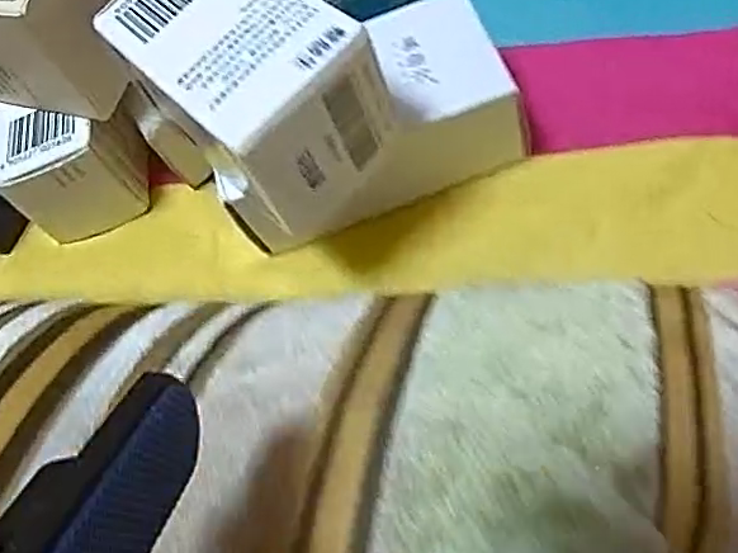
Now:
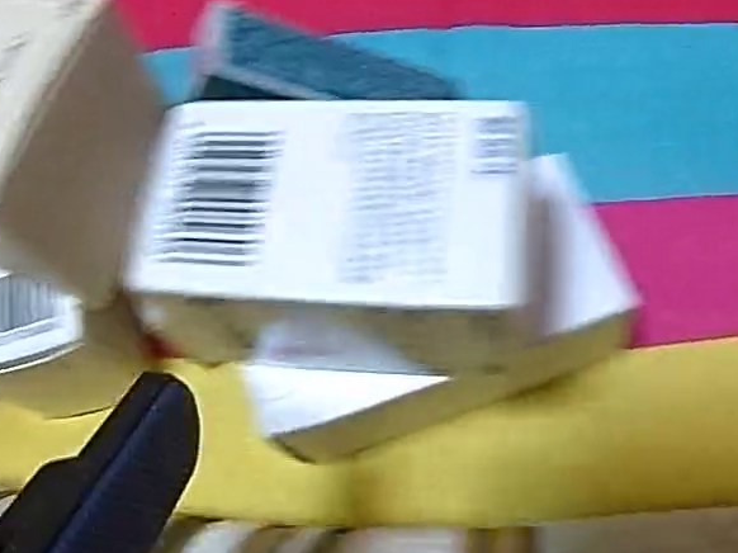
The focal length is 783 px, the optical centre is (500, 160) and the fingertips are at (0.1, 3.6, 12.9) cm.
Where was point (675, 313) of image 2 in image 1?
[571, 127]
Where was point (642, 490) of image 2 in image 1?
[532, 269]
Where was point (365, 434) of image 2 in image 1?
[309, 230]
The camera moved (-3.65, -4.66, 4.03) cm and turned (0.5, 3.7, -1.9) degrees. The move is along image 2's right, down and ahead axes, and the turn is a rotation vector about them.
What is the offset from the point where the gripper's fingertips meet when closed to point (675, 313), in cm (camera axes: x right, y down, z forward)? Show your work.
Match in image 1: (571, 127)
Lens distortion: small
Corrected for the turn = (571, 127) rotated by (-0.5, -3.7, 1.9) degrees = (521, 135)
Parallax in y = 135 - 313 = -178 px
Pixels from centre = 135 - 160 = -25 px
Depth = (focal length * move down - pixels from centre * move ahead) / parallax = (783 * (-4.66) - (-25) * 4.03) / (-178) = (-3648.78 - (-100.75)) / (-178) = -3548.03 / (-178) = 19.9 cm
Right of the camera ~ 4.6 cm
Down from the camera ~ 4.0 cm
From the fingertips = (right, down, depth) - fingertips = (4.6, 4.0, 19.9) - (0.1, 3.6, 12.9) = (4.5, 0.4, 7.0) cm
If I closed now, would that point be between the fingertips? no
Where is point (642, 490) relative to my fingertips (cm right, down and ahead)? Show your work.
Match in image 1: (532, 269)
Lens distortion: too large to triangulate
Estimated depth ~ 17.1 cm
Right of the camera ~ 3.4 cm
Down from the camera ~ 7.8 cm
From the fingertips = (right, down, depth) - fingertips = (3.4, 7.8, 17.1) - (0.1, 3.6, 12.9) = (3.3, 4.2, 4.2) cm
If I closed now, would that point be between the fingertips? no
